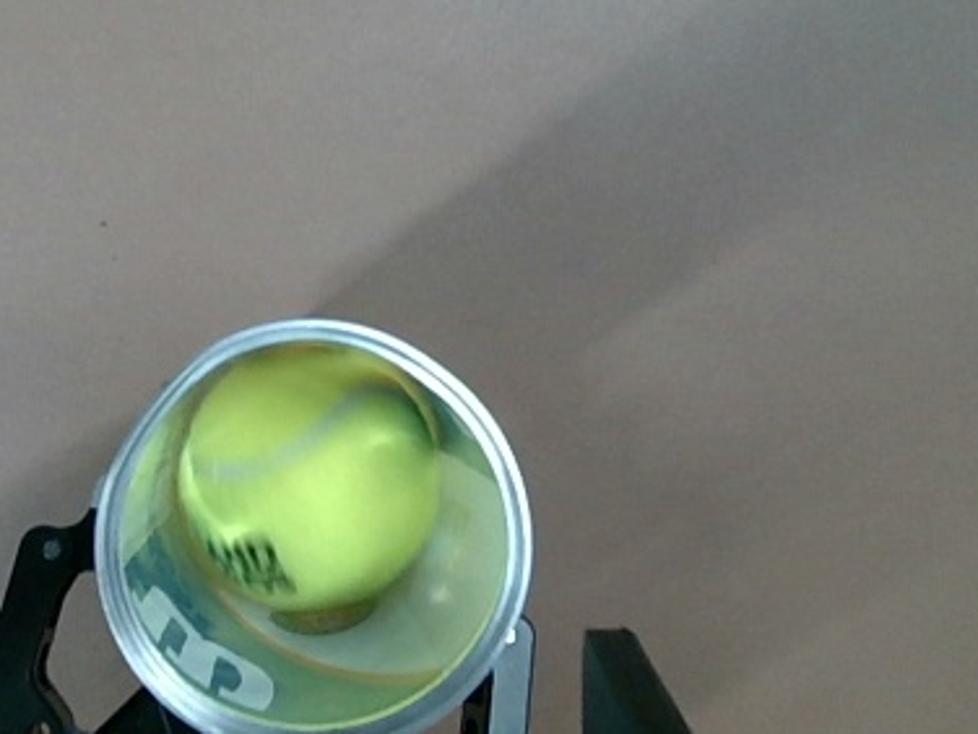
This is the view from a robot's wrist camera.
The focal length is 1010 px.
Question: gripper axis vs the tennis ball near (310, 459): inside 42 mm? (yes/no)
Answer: yes

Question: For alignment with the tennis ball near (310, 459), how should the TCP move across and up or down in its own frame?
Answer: Move the gripper 3 mm right and 29 mm up.

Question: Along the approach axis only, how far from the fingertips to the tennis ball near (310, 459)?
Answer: 10 mm from the fingertips.

